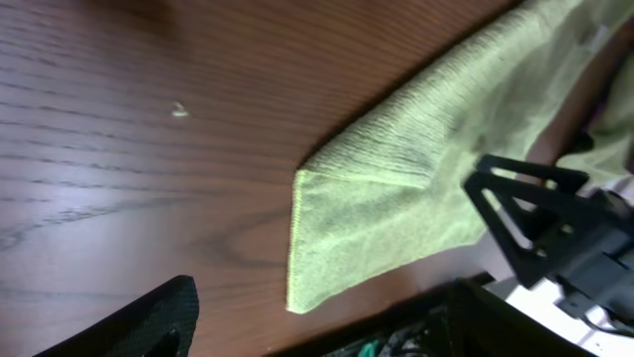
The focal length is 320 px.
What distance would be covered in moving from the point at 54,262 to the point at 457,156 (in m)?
0.296

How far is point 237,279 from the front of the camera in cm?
23.2

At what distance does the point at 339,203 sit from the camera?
242 mm

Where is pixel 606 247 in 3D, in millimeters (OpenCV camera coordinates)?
(161, 38, 178)

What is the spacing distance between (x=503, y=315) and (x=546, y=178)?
0.748ft

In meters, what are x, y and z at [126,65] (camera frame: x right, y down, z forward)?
(-0.075, -0.044, 0.124)

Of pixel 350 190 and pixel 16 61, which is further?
pixel 350 190

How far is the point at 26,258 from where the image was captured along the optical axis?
0.473ft

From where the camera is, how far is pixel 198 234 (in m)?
0.190

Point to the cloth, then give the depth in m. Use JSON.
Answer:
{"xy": [395, 188], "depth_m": 0.266}

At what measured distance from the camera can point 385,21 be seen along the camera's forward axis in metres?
0.175

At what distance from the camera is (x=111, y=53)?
0.119 m

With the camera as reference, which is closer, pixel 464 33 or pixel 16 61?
pixel 16 61

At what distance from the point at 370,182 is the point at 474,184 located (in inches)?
2.81

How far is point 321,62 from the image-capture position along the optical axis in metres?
0.168

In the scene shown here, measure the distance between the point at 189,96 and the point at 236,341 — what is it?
0.224 metres

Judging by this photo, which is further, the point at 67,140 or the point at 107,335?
the point at 67,140

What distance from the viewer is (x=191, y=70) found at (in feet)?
0.451
